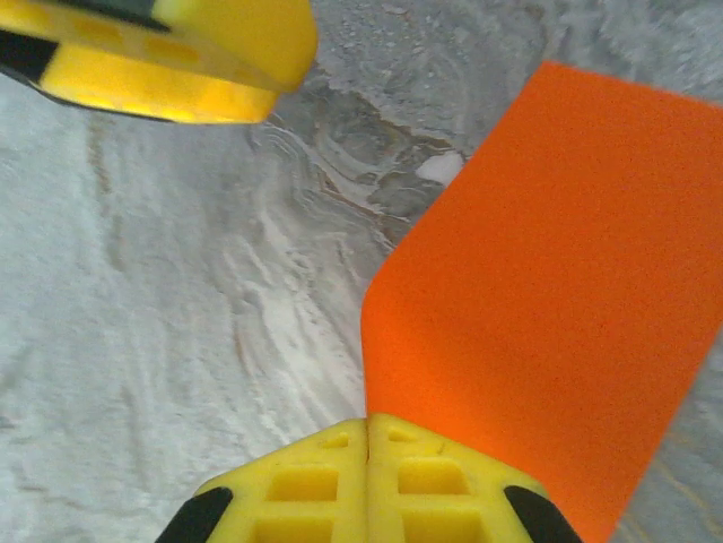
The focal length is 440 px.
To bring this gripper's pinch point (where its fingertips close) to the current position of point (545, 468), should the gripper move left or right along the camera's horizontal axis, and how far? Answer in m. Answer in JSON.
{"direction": "right", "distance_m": 0.053}

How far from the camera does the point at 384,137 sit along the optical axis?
0.20 m

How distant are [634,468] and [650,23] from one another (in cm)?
17.5

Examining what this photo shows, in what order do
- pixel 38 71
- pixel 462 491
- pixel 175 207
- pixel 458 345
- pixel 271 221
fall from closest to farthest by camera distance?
pixel 462 491 → pixel 38 71 → pixel 458 345 → pixel 271 221 → pixel 175 207

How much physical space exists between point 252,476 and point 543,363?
0.11m

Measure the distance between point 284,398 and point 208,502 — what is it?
11.1 cm

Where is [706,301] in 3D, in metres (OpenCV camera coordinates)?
(0.108, 0.009, 0.137)

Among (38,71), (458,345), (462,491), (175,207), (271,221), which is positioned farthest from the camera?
(175,207)

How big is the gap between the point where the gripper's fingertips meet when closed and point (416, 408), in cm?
6.1

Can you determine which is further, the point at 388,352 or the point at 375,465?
the point at 388,352

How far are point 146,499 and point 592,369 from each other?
172 mm

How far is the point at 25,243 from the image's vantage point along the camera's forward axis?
0.817ft

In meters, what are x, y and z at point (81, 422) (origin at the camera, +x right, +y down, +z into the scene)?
(-0.125, 0.067, 0.194)

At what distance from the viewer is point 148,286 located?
211mm

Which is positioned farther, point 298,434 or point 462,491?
point 298,434

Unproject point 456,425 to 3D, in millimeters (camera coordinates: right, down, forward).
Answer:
(30, 50, 143)

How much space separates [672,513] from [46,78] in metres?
0.21

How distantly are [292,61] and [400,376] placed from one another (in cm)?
10.7

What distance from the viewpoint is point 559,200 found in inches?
6.35

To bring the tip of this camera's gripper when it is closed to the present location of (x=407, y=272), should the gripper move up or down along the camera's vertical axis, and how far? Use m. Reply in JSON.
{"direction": "up", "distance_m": 0.035}

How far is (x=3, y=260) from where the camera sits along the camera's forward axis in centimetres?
25.0

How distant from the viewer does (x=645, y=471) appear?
0.423ft

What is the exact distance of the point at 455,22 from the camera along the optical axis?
214mm

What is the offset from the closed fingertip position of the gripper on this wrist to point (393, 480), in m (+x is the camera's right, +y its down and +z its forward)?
(0.004, -0.004, -0.027)

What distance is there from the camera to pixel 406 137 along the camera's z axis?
0.20 meters

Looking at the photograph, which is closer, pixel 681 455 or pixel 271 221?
pixel 681 455

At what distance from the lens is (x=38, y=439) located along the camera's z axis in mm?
198
